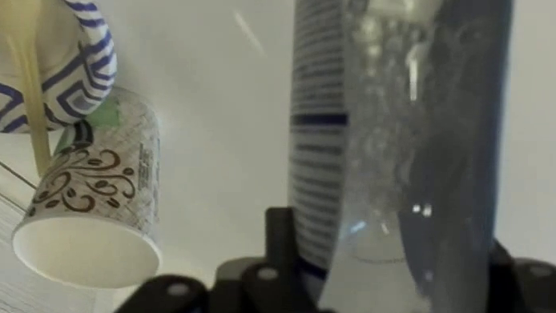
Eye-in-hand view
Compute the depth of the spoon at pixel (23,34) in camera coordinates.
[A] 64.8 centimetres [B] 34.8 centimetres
B
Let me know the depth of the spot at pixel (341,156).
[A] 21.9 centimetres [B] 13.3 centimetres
B
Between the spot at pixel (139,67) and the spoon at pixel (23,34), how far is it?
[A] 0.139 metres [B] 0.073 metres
B
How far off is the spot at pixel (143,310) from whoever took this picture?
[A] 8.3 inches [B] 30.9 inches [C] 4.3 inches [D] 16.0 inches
C
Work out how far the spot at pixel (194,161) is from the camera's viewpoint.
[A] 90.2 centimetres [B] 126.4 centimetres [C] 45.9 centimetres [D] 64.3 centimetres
C
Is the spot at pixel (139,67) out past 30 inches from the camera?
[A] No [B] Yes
A
